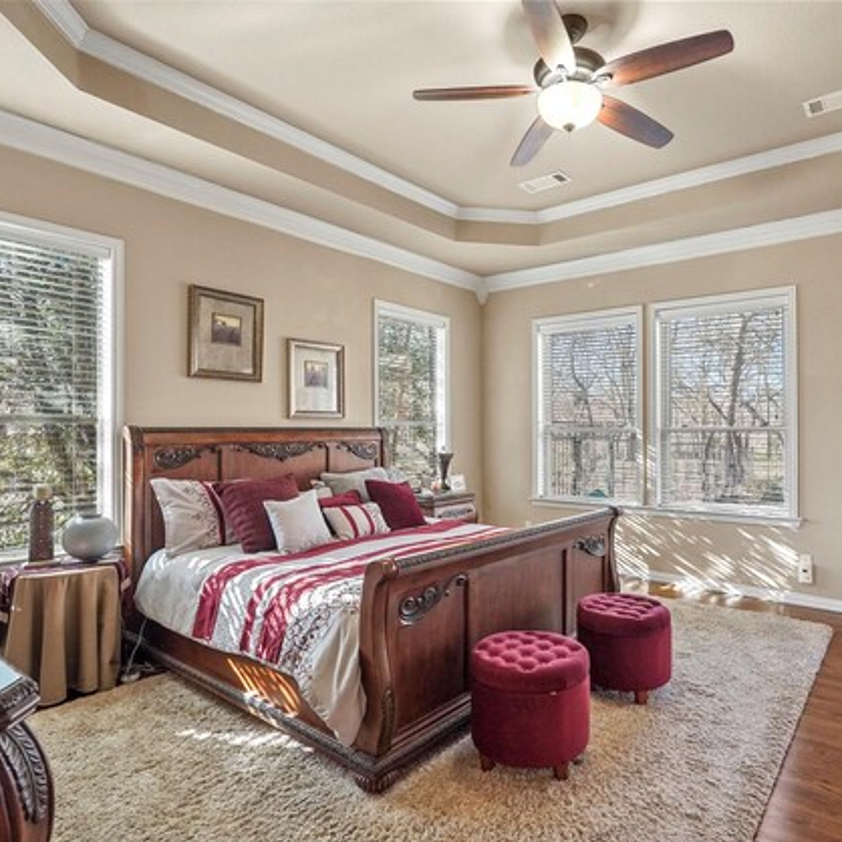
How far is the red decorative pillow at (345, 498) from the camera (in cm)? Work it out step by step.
Opposite edges: (319, 502), (365, 498)
Real span ~ 30.2 cm
Span in the image = sqrt((365 - 319)**2 + (502 - 498)**2) = 46 px
Focal length ~ 610 px
Depth = focal length * real span / span in the image = 610 * 30.2 / 46 = 400.5 cm
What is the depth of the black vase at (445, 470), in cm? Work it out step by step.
Opposite edges: (445, 451), (445, 490)
Real span ~ 35.5 cm
Span in the image = 490 - 451 = 39 px
Depth = focal length * real span / span in the image = 610 * 35.5 / 39 = 555.3 cm
